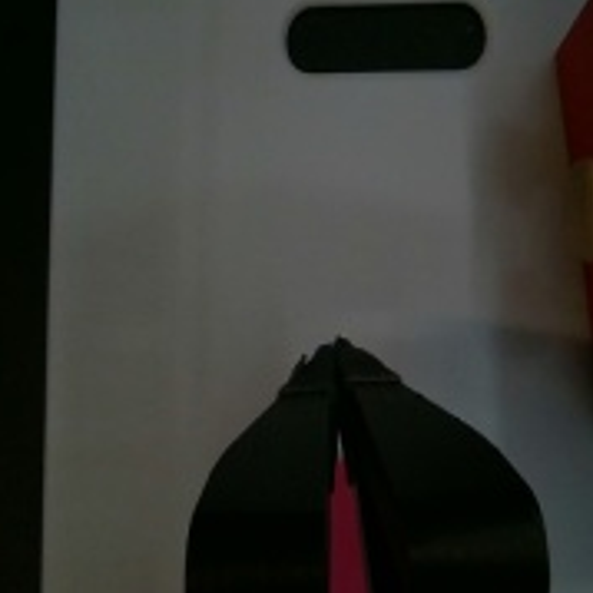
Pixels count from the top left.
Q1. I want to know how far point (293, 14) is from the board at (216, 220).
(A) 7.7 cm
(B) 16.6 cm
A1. (A) 7.7 cm

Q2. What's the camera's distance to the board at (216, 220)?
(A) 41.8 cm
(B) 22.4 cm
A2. (B) 22.4 cm

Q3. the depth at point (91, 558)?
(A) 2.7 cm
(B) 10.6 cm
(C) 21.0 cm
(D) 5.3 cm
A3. (C) 21.0 cm

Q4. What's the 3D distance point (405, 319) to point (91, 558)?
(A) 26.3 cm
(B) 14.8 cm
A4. (B) 14.8 cm

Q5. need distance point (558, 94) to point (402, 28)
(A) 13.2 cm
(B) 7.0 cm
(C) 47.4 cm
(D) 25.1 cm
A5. (B) 7.0 cm

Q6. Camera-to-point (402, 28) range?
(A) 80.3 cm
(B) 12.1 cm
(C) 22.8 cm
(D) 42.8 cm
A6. (C) 22.8 cm

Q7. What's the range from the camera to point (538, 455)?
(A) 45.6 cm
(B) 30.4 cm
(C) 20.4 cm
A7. (C) 20.4 cm

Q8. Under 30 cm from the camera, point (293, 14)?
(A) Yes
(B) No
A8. (A) Yes

